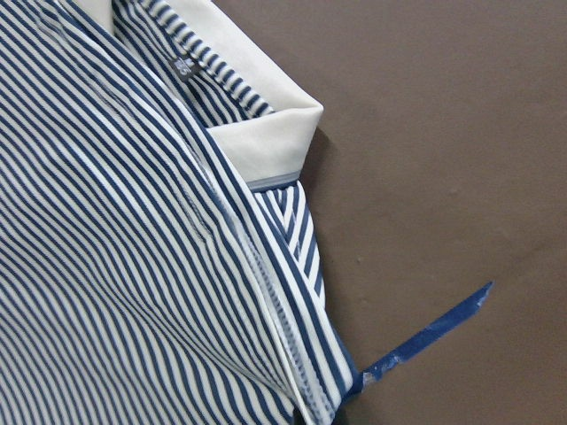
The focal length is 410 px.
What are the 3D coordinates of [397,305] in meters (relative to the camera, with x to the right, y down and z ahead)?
(0.067, 0.056, 0.242)

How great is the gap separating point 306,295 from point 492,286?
115mm

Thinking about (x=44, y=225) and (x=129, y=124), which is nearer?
(x=129, y=124)

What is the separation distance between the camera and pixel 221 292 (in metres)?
0.209

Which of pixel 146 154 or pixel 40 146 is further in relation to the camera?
pixel 40 146

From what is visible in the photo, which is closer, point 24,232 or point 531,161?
point 531,161

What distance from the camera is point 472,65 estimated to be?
0.759ft

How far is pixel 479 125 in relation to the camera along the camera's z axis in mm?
233

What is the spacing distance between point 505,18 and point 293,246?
174 millimetres

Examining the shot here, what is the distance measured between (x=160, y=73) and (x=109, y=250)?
108 millimetres

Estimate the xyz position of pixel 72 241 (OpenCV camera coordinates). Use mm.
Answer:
(-128, 18, 247)

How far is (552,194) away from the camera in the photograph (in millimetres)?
231

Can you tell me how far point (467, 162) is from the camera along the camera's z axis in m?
0.235

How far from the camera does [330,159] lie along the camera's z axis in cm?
24.2

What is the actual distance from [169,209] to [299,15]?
0.134m

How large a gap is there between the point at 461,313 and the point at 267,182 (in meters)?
0.136

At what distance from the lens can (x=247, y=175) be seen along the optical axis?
0.223 meters

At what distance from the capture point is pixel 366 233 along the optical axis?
24.2 centimetres

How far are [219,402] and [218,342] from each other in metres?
0.035

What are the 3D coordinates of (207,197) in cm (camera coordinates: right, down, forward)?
(-4.0, -0.7, 21.2)

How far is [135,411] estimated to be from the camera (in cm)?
24.3
